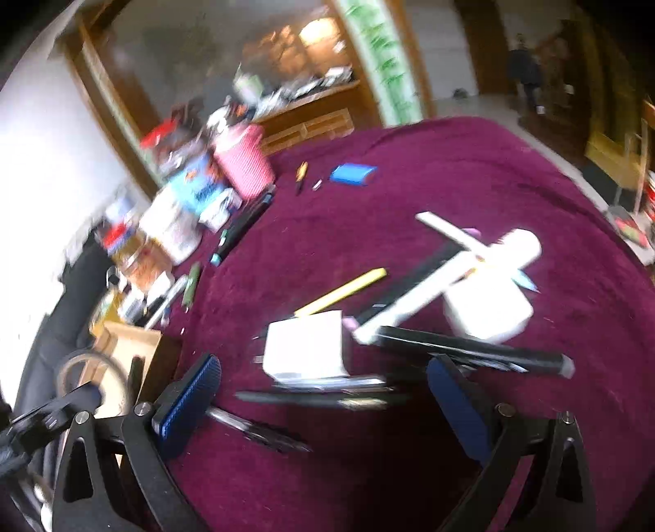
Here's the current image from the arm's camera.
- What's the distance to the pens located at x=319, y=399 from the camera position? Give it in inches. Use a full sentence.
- In this image, the depth of the pens located at x=319, y=399 is roughly 6.4 in.
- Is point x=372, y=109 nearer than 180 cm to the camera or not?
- yes
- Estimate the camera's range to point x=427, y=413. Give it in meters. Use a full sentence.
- The z-distance from the camera to point x=427, y=413 is 0.137 m.
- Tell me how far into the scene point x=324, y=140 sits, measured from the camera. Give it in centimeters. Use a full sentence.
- Point x=324, y=140 has a depth from the camera of 55.1 cm.
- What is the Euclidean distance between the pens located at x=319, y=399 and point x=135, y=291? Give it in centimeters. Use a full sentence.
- Going straight from the pens located at x=319, y=399 to point x=135, y=291 covers 38.0 cm.
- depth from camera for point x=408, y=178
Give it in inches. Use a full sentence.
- Along the camera's viewing axis, point x=408, y=178 is 12.7 in out.
